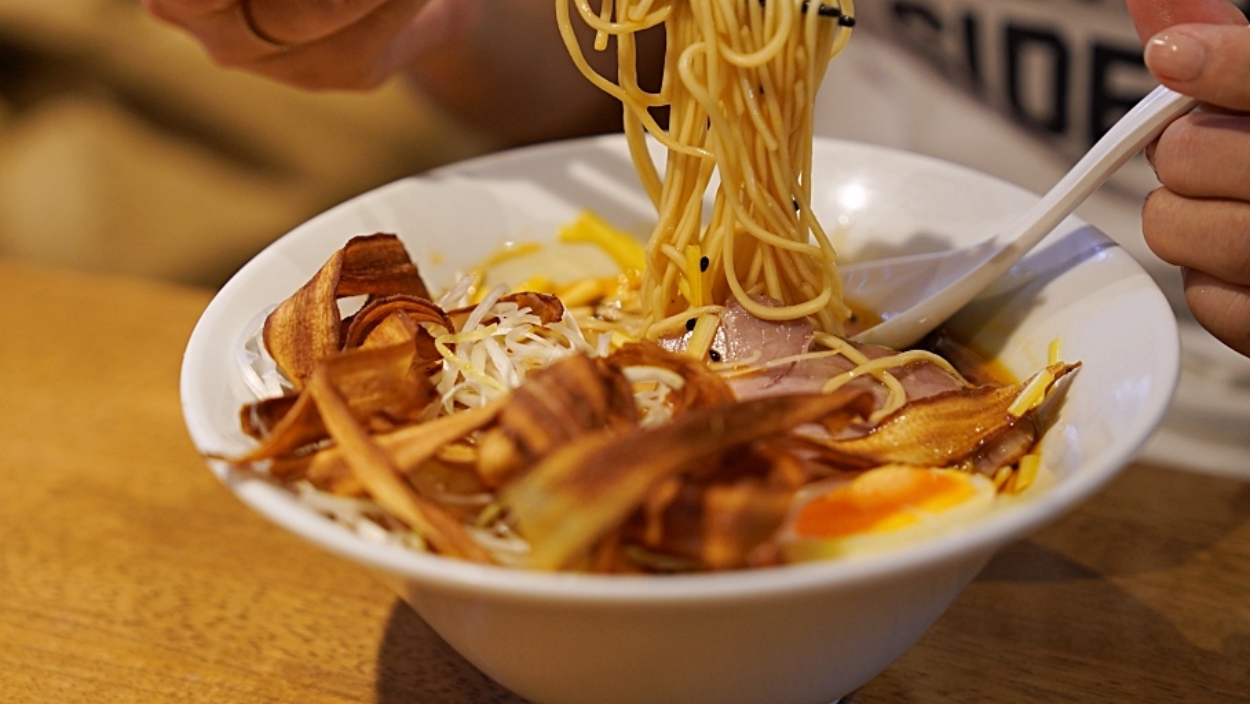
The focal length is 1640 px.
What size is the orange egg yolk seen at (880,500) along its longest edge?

3.8 centimetres

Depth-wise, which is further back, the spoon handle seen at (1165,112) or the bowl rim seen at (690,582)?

The spoon handle

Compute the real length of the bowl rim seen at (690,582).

17.0 centimetres

